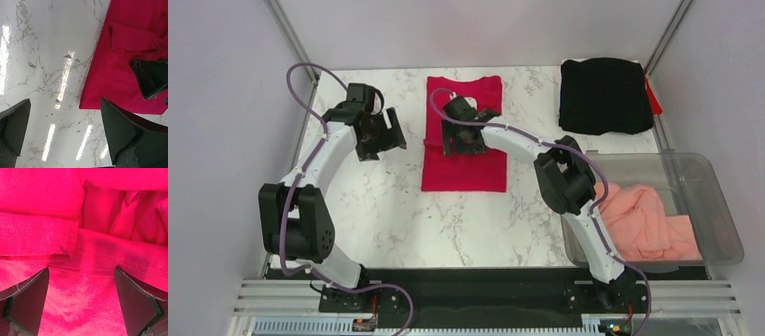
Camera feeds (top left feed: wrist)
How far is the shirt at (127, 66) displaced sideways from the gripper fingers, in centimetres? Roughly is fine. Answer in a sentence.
Lining my fingers up with the shirt at (127, 66) takes a sideways move of 12 cm right.
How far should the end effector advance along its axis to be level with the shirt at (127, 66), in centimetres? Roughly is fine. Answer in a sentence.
In the pointing direction, the distance still to close between the jaws and the shirt at (127, 66) is 12 cm.
